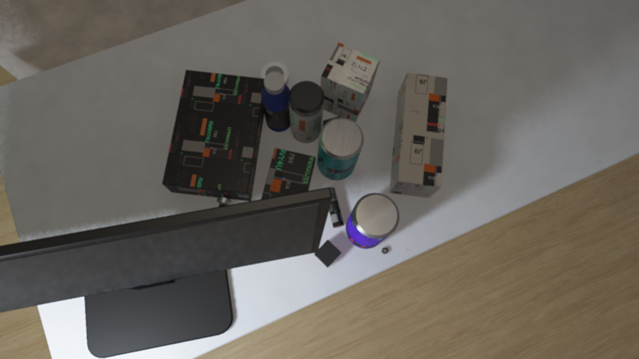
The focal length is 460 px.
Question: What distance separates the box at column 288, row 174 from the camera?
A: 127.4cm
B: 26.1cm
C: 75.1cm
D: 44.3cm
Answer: C

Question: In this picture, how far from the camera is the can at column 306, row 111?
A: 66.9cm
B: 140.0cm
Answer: A

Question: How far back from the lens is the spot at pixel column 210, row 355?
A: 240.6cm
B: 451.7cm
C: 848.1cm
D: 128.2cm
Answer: D

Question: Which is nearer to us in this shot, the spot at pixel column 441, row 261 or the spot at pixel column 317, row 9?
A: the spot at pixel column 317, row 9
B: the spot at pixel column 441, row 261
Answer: A

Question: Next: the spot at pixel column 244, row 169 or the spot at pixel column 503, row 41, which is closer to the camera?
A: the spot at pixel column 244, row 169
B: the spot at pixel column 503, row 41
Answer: A

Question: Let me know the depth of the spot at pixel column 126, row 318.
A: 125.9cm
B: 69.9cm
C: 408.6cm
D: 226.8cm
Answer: B

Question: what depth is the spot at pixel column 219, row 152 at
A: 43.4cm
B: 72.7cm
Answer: B

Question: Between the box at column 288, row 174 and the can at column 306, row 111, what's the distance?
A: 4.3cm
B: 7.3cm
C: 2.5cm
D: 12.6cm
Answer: D

